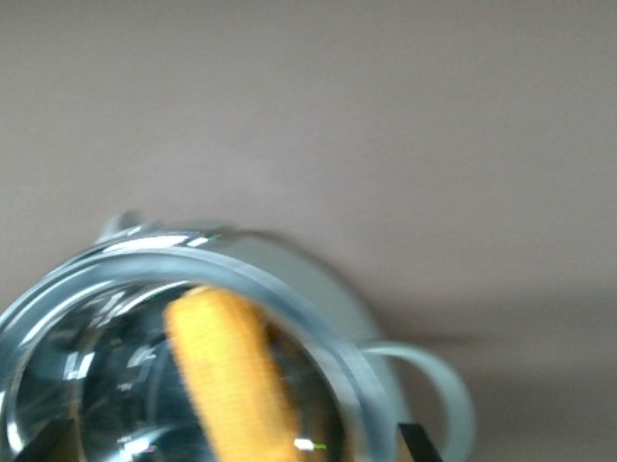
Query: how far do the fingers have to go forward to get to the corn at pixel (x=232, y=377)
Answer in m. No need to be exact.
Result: about 0.12 m
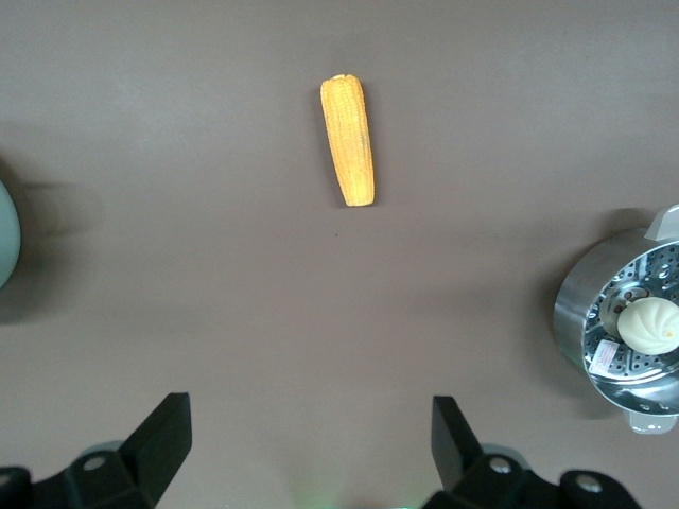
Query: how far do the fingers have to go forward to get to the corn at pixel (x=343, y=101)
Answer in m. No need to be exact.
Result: about 0.33 m
